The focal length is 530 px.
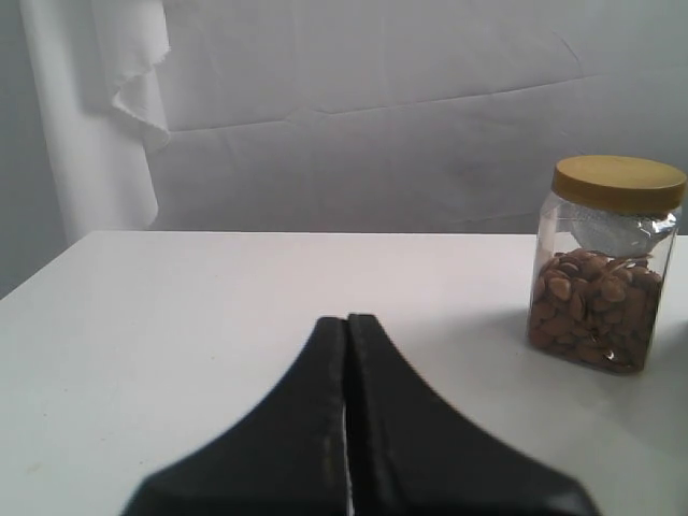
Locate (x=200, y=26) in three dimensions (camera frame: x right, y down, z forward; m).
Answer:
(-0.210, -0.308, 0.790)

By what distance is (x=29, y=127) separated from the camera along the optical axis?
818mm

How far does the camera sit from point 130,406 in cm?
40.5

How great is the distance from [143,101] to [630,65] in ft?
2.49

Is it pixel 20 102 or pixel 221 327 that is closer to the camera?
pixel 221 327

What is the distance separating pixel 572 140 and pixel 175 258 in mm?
668

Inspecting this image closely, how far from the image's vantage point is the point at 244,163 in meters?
0.88

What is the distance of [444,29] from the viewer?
81.7 centimetres

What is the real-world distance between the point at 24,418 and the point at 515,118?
2.564ft

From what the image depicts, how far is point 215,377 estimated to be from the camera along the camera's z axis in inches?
16.92

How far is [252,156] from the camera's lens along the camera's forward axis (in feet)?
2.87

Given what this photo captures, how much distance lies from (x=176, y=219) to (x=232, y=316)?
450 millimetres

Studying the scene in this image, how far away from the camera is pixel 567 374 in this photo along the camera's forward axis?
1.364 ft

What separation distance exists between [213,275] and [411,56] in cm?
47.5

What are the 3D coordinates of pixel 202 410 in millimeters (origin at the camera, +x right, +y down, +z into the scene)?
(-104, 132, 398)

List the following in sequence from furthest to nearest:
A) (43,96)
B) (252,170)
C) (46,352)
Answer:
(252,170), (43,96), (46,352)

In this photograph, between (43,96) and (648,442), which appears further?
(43,96)

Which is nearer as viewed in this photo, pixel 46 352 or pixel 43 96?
pixel 46 352

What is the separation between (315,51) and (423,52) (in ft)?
0.55

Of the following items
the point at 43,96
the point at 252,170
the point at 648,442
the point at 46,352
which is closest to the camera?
the point at 648,442

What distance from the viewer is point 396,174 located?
89.9cm

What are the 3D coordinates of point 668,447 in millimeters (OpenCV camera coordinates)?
(213, 139, 349)

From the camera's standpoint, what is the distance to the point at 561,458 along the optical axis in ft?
1.14
